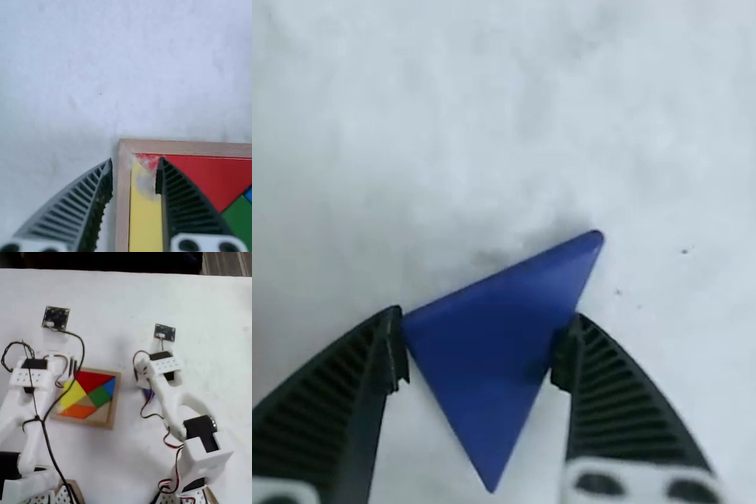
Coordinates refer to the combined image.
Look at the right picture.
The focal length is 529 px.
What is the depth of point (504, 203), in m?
0.109
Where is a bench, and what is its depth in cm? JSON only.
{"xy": [424, 104], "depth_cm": 10.4}
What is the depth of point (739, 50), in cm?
9.6
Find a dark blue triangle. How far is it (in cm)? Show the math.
Location: (497, 351)
Edge pixels: (422, 307), (549, 364)
Size in the image = sqrt((549 - 422)^2 + (364 - 307)^2) = 139 px
Real size ≈ 3.0 cm
Depth = focal length * real size / size in the image = 529 * 3.0 / 139 = 11.4 cm
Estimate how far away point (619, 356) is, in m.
0.101
